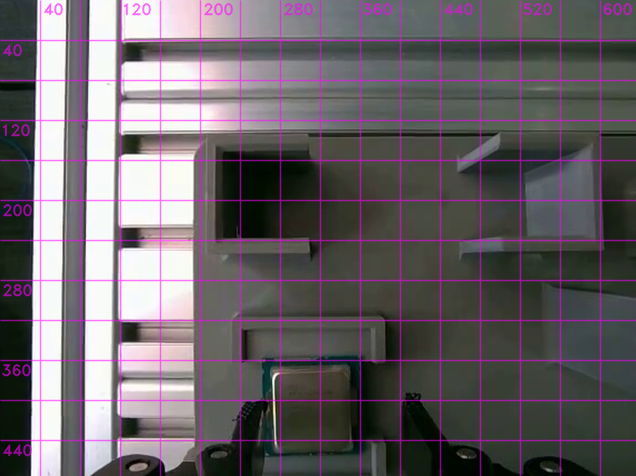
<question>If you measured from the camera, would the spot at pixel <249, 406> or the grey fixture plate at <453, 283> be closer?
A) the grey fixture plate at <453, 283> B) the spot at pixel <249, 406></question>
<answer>B</answer>
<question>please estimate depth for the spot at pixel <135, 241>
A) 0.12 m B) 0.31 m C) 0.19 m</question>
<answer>C</answer>
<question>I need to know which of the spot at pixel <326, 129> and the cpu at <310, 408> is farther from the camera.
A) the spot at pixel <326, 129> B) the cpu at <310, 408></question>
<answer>A</answer>
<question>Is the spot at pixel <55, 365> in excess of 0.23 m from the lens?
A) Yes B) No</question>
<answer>B</answer>
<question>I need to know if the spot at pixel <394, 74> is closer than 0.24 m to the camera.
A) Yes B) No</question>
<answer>A</answer>
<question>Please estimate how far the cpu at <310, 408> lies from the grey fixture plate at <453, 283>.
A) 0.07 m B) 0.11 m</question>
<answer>A</answer>
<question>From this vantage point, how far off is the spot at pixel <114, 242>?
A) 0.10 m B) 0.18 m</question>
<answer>B</answer>
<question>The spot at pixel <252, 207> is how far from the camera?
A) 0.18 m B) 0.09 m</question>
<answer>A</answer>
